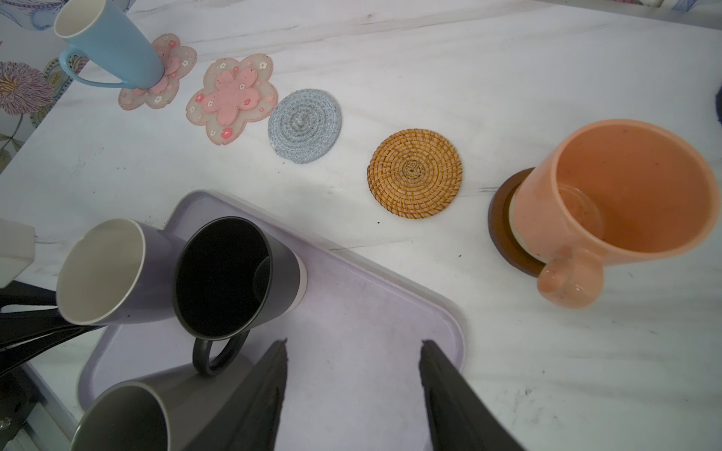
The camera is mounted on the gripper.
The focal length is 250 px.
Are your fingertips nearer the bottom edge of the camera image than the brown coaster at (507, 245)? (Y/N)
Y
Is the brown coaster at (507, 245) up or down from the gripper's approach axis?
down
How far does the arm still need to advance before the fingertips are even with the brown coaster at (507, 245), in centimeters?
approx. 15.2cm
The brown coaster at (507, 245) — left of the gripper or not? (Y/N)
N
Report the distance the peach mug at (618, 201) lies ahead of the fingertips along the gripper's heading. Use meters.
approx. 0.137m
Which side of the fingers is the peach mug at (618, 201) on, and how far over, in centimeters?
22.5cm right
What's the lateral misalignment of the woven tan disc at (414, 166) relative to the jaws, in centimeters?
7.1cm right
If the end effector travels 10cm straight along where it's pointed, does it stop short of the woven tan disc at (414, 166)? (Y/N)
Y
